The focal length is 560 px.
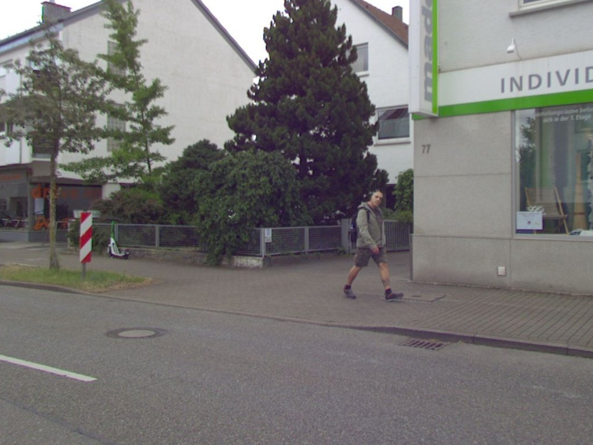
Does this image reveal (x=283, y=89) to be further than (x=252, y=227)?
Yes

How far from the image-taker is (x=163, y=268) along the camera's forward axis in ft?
46.2

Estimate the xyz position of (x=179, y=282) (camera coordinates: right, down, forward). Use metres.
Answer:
(-2.39, 1.19, 11.51)

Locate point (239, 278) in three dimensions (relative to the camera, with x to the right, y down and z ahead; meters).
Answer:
(-1.20, 1.14, 11.88)

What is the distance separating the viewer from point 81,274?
1227cm

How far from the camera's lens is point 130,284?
11.3 m

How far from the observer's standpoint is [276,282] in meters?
11.2

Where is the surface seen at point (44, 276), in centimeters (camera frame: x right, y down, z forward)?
(-543, 113, 1217)

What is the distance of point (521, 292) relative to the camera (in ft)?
30.7

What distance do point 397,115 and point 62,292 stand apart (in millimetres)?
18299

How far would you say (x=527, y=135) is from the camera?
10.7 meters

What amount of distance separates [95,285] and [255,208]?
13.9 ft

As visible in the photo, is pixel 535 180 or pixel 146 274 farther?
pixel 146 274

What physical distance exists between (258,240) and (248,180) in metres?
1.64

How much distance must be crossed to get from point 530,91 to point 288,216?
711cm

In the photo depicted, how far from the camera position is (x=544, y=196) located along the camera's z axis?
10.2 meters

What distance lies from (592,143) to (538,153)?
93 cm

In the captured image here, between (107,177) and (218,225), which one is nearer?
(218,225)

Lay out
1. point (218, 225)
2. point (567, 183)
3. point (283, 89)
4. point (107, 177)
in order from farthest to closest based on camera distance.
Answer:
point (107, 177) > point (283, 89) > point (218, 225) > point (567, 183)

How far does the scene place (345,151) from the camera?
15.8 metres

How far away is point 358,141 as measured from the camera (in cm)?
1584

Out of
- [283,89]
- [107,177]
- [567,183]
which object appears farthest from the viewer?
[107,177]

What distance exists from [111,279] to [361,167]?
757cm
